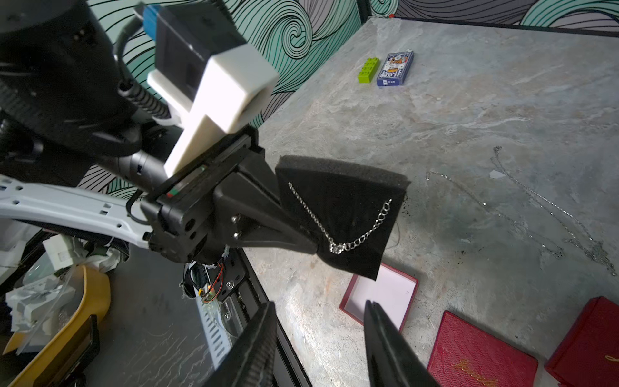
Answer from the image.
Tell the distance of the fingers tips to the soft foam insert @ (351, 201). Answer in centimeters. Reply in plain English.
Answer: The soft foam insert @ (351, 201) is located 6.3 cm from the end effector's fingertips.
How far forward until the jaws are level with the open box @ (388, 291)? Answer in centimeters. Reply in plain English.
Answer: The forward distance from the fingertips along the approach axis to the open box @ (388, 291) is 16.1 cm.
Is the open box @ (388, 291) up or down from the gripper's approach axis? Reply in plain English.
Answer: In the gripper's own frame, pointing straight at the open box @ (388, 291) requires the gripper to move down.
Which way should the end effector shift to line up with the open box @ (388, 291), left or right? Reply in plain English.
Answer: The lateral correction needed for the open box @ (388, 291) is to the right.
